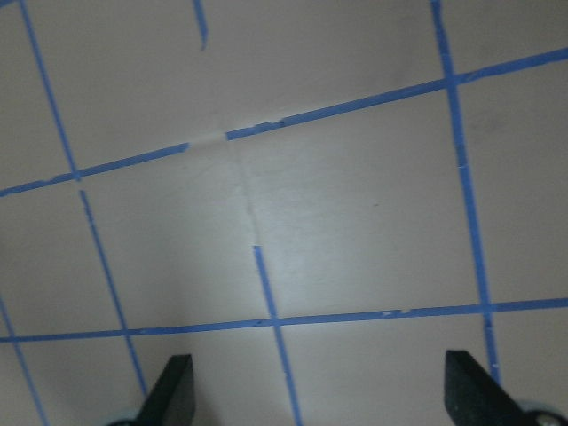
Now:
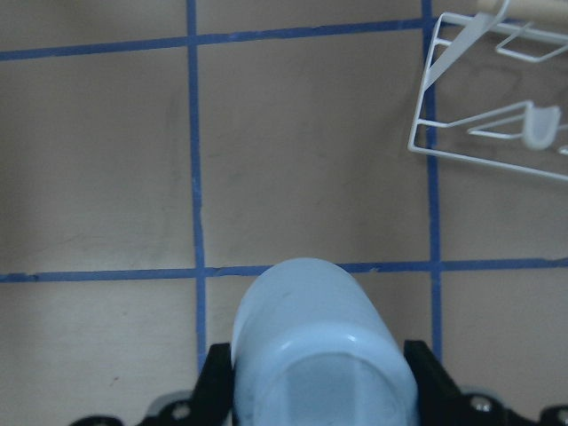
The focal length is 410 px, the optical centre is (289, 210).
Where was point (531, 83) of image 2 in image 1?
out of view
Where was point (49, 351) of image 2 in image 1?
[305, 189]
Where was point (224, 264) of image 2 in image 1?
[476, 67]
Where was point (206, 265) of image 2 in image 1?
[456, 72]
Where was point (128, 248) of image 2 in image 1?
[368, 74]
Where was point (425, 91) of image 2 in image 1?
out of view
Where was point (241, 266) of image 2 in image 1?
[497, 64]
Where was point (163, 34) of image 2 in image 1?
out of view
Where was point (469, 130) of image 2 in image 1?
out of view
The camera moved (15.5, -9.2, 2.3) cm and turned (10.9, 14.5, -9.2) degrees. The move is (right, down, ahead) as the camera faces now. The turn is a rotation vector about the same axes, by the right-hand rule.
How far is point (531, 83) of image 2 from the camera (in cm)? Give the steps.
Same point in image 1: out of view, so can't triangulate
Estimated depth ≈ 39.6 cm
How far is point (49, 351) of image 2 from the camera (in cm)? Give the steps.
Same point in image 1: (305, 189)
Lens distortion: small
With the camera's turn undone = (305, 189) rotated by (-10.9, -14.5, 9.2) degrees = (197, 262)
Parallax in x = 197 − 49 = 148 px
Pixels from centre = 197 − 289 = -92 px
Depth = (focal length × move right − pixels from centre × move ahead) / parallax = (410 × 15.5 − (-92) × 2.3) / 148 = (6355 − (-211.6)) / 148 = 6566.6 / 148 = 44.4 cm
